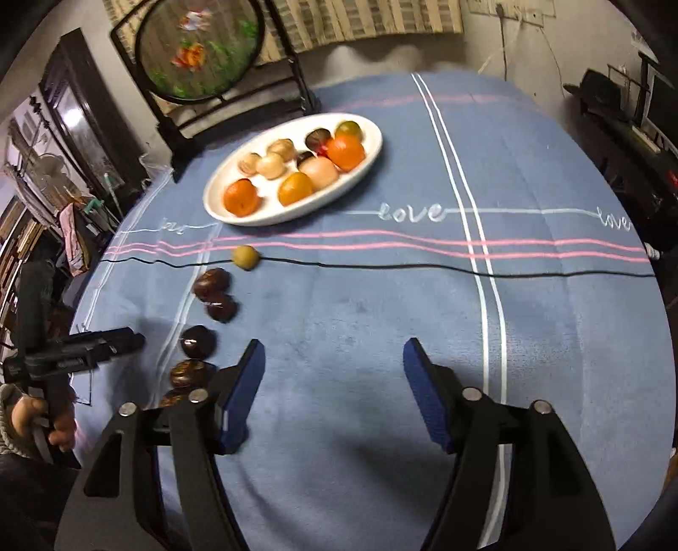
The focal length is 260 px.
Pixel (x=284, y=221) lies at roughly 0.27 m from the camera.
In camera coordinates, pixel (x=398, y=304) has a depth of 0.20 m.
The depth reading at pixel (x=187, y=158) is 0.52 m.
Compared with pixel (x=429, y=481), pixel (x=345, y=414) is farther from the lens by 0.04 m.
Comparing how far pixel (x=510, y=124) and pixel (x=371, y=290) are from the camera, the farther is pixel (x=510, y=124).
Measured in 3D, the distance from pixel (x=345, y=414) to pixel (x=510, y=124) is 0.42 m.
